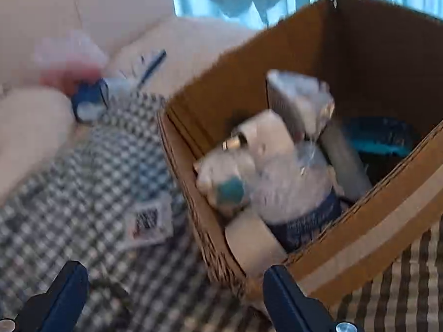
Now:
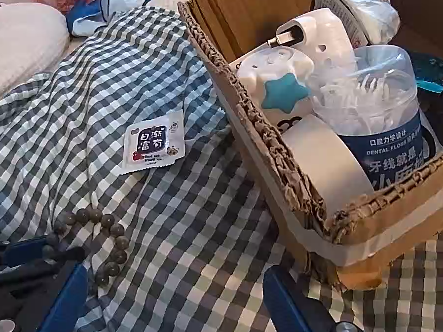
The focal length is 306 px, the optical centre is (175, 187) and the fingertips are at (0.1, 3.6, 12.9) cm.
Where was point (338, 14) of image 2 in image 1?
[281, 110]
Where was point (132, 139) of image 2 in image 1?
[132, 220]
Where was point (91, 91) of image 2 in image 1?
[96, 179]
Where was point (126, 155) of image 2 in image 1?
[128, 234]
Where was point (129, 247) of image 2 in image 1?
[132, 306]
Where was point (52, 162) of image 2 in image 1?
[67, 239]
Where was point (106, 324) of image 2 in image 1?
out of view
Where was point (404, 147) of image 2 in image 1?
[316, 225]
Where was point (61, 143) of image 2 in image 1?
[74, 223]
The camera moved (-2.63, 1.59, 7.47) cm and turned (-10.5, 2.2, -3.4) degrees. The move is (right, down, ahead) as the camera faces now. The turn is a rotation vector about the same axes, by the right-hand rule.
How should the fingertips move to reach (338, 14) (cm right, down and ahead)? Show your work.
Same point in image 1: (281, 110)
Lens distortion: too large to triangulate
Depth by eye ~ 17.2 cm
Right of the camera ~ 11.9 cm
Down from the camera ~ -12.6 cm
From the fingertips = (right, down, depth) - fingertips = (11.9, -12.6, 17.2) - (0.1, 3.6, 12.9) = (11.8, -16.2, 4.3) cm
Between the fingers? no
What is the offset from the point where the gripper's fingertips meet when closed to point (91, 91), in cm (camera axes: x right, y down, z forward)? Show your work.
Same point in image 1: (96, 179)
Lens distortion: too large to triangulate
Depth by eye ~ 32.0 cm
Right of the camera ~ -9.4 cm
Down from the camera ~ -10.8 cm
From the fingertips = (right, down, depth) - fingertips = (-9.4, -10.8, 32.0) - (0.1, 3.6, 12.9) = (-9.5, -14.4, 19.1) cm
Between the fingers? no
